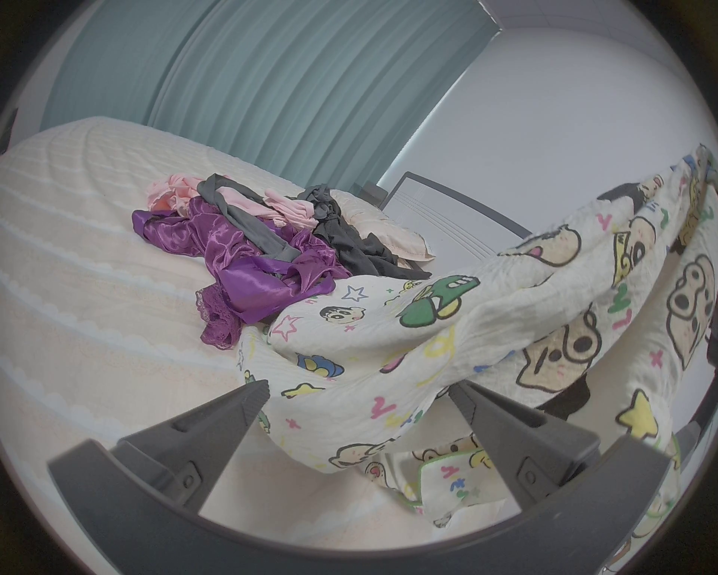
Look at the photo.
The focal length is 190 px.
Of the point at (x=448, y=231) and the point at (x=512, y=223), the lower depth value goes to the point at (x=512, y=223).
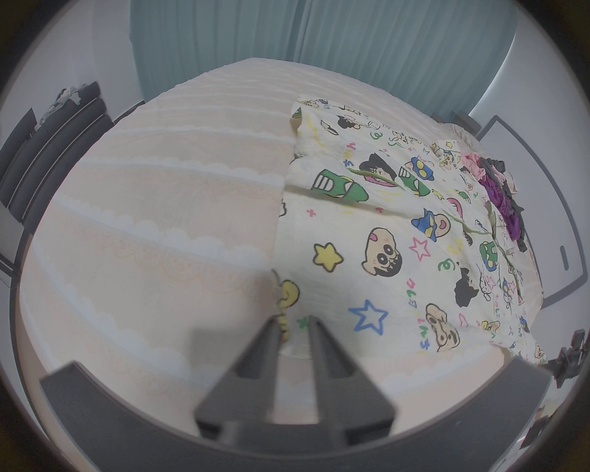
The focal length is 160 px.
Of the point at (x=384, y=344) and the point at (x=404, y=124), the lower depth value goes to the point at (x=384, y=344).
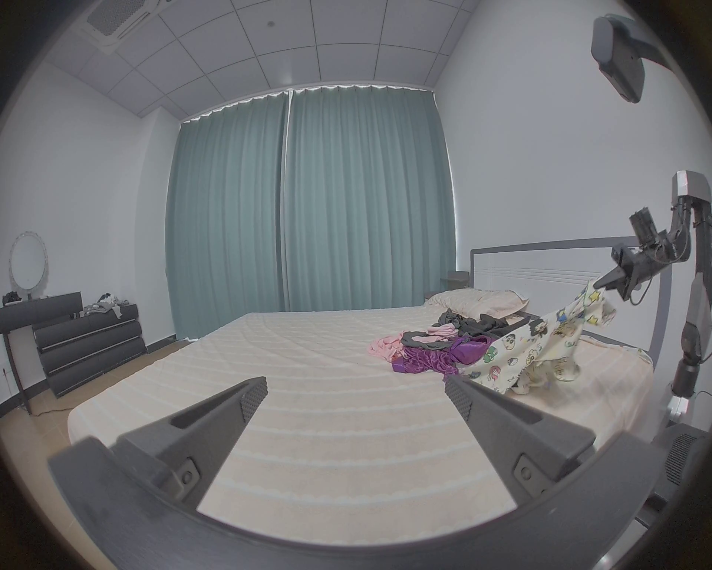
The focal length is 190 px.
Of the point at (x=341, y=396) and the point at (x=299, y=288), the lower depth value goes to the point at (x=341, y=396).
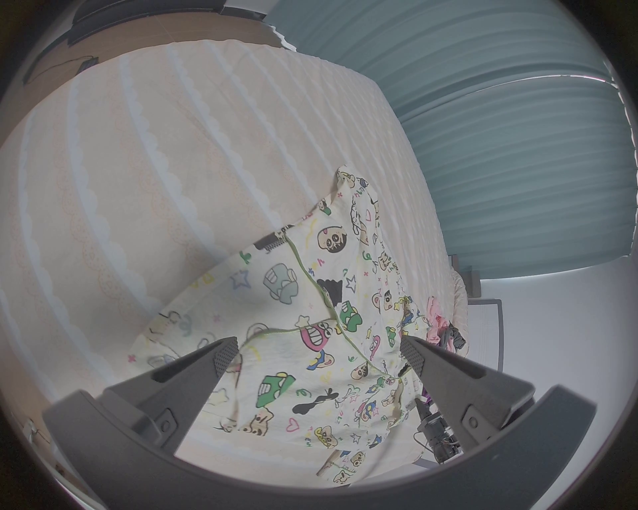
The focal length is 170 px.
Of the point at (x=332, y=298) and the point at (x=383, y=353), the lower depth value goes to the point at (x=332, y=298).
